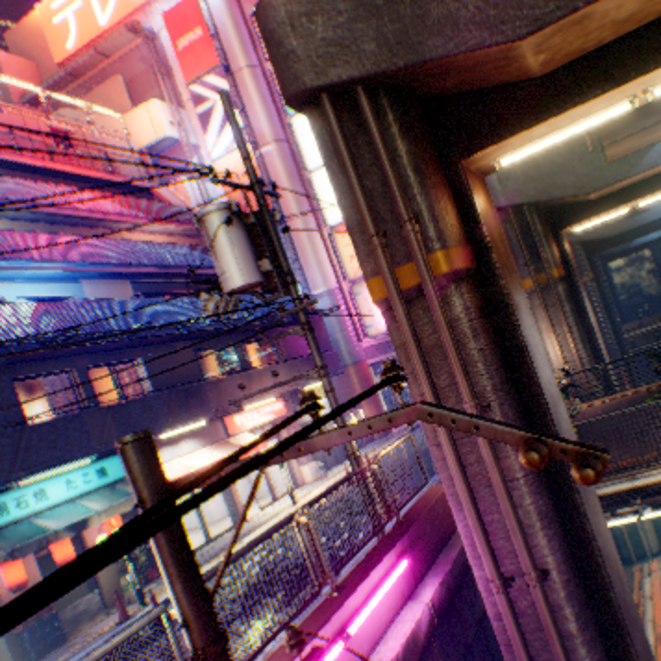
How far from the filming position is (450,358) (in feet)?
26.7

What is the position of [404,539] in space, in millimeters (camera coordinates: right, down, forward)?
(1301, 3559, 9831)

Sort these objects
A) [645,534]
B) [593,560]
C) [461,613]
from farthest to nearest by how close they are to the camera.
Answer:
[645,534]
[461,613]
[593,560]

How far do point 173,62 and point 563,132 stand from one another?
34090 mm

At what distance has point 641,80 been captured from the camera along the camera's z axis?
7.82 m

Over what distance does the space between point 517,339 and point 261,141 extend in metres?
29.7

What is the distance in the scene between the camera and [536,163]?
2018cm

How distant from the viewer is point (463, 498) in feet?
26.9

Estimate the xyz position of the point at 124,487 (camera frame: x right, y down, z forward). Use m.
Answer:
(-5.82, 4.65, 18.36)

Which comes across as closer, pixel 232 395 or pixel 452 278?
pixel 452 278

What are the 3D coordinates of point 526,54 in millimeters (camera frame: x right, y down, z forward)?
(2580, -3571, 7521)

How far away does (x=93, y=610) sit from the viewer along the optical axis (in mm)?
18231

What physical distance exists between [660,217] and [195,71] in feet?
99.6

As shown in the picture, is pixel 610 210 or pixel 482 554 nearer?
pixel 482 554

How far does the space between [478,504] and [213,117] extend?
1268 inches

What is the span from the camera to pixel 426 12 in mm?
7650

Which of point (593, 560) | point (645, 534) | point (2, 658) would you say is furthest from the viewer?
point (645, 534)

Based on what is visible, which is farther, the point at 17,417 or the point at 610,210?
the point at 610,210

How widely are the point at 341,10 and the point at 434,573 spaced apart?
8652 millimetres

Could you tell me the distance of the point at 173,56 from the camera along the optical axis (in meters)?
38.0

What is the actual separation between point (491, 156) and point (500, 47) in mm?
2111

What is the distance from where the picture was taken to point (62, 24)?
136 feet

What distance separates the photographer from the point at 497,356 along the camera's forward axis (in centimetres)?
853
